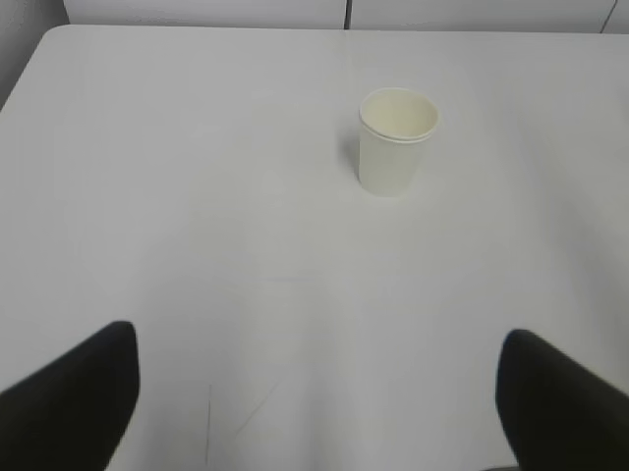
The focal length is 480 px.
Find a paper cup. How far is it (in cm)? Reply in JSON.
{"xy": [398, 117], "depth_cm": 45.7}
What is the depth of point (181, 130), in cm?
51.5
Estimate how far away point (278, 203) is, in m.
0.45
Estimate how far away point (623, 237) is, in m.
0.45
